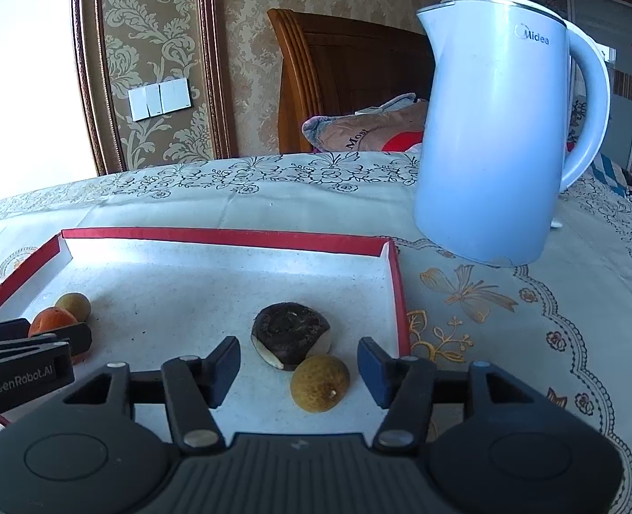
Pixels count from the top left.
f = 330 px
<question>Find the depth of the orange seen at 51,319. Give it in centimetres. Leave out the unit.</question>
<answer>16.3</answer>
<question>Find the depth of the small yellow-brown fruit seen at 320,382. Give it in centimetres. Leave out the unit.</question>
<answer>14.8</answer>
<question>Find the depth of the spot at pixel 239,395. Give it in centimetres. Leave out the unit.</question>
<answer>16.6</answer>
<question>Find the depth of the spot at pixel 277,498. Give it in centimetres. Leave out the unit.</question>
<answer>4.1</answer>
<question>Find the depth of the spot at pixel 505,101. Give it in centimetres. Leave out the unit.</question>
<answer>20.8</answer>
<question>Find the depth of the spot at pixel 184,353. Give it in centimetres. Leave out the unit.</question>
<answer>19.0</answer>
